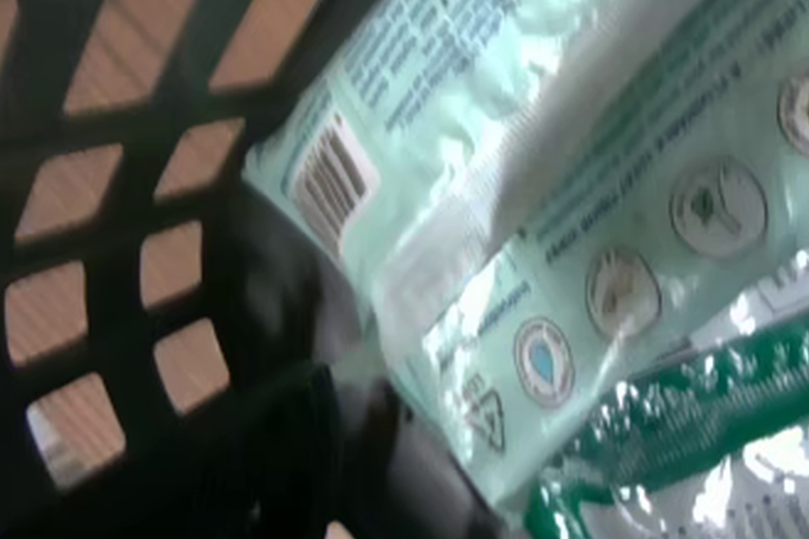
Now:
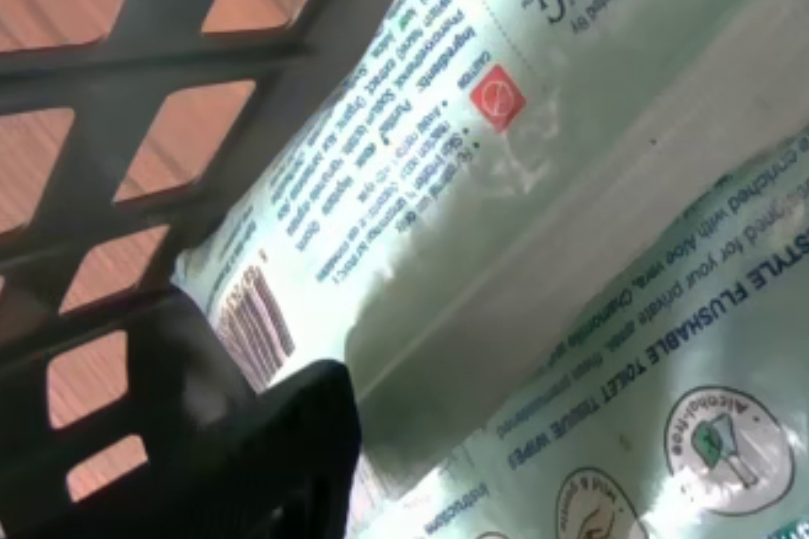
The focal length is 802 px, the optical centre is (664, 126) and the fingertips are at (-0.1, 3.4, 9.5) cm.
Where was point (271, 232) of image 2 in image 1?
[345, 96]
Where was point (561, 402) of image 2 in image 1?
[587, 201]
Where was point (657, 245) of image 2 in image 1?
[661, 58]
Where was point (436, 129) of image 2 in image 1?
out of view
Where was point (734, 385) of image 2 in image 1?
[721, 154]
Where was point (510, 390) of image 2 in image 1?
[547, 195]
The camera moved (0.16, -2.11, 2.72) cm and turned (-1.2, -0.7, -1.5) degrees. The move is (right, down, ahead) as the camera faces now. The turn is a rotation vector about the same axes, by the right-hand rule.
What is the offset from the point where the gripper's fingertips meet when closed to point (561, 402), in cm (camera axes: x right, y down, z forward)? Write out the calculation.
In image 1: (587, 201)
Lens distortion: small
With the camera's turn undone = (587, 201) rotated by (1.2, 0.7, 1.5) degrees = (595, 182)
Shift in y = 182 - 402 = -220 px
Pixels from centre = 182 - 126 = 56 px
Depth = (focal length * move down - pixels from centre * move ahead) / shift = (802 * (-2.11) - 56 * 2.72) / (-220) = (-1692.22 - 152.32) / (-220) = -1844.54 / (-220) = 8.4 cm
Right of the camera = (x - centre x) * depth / focal length = (561 - 664) * 8.4 / 802 = -1.1 cm
Down from the camera = (y - centre y) * depth / focal length = (402 - 126) * 8.4 / 802 = 2.9 cm
From the fingertips = (right, down, depth) - fingertips = (-1.1, 2.9, 8.4) - (-0.1, 3.4, 9.5) = (-1.0, -0.5, -1.1) cm
Is that point where the fingertips would close? yes
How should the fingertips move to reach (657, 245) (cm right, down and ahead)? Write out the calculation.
In image 1: (661, 58)
Lens distortion: small
With the camera's turn undone = (661, 58) rotated by (1.2, 0.7, 1.5) degrees = (673, 41)
Shift in y = 41 - 245 = -204 px
Pixels from centre = 41 - 126 = -85 px
Depth = (focal length * move down - pixels from centre * move ahead) / shift = (802 * (-2.11) - (-85) * 2.72) / (-204) = (-1692.22 - (-231.2)) / (-204) = -1461.02 / (-204) = 7.2 cm
Right of the camera = (x - centre x) * depth / focal length = (657 - 664) * 7.2 / 802 = -0.1 cm
Down from the camera = (y - centre y) * depth / focal length = (245 - 126) * 7.2 / 802 = 1.1 cm
From the fingertips = (right, down, depth) - fingertips = (-0.1, 1.1, 7.2) - (-0.1, 3.4, 9.5) = (0.0, -2.3, -2.3) cm
Is that point where the fingertips would close? no
